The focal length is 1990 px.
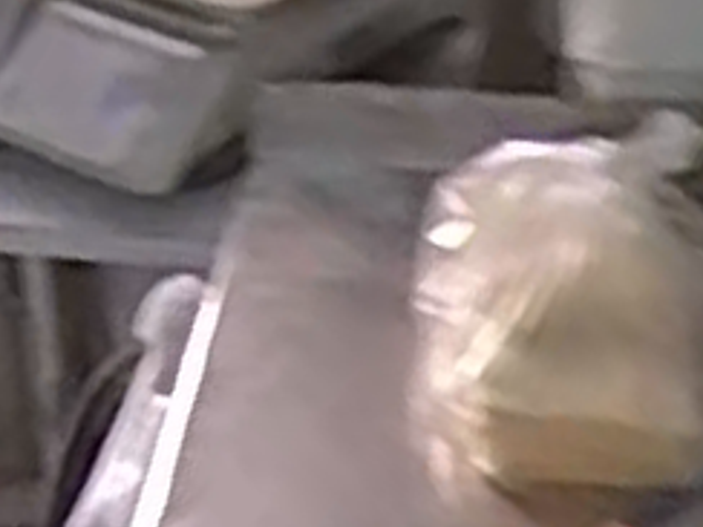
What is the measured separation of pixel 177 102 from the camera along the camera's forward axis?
1277mm

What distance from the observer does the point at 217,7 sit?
1263mm

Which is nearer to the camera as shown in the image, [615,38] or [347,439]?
[347,439]

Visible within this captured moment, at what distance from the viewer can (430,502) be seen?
0.947m

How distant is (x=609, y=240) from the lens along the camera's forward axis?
1.012 metres

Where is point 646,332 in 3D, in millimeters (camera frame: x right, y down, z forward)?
(146, 34, 997)

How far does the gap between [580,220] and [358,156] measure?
23.8 centimetres

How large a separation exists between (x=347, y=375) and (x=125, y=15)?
0.349 meters

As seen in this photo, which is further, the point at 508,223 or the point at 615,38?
the point at 615,38

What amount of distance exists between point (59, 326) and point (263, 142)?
0.635m

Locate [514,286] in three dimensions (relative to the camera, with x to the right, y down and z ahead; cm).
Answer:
(8.0, 1.1, 99.0)

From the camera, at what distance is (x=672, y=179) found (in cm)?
108.2

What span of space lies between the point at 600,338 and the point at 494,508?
9.9cm

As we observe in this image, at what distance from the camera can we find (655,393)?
982 millimetres

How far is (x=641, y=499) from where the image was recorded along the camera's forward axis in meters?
0.960

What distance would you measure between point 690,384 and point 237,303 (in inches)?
10.15

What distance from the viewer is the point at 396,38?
134.6 centimetres

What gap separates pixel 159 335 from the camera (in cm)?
111.4

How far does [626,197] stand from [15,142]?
0.460 meters

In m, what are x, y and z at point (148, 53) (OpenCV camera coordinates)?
(-0.130, -0.135, 1.268)
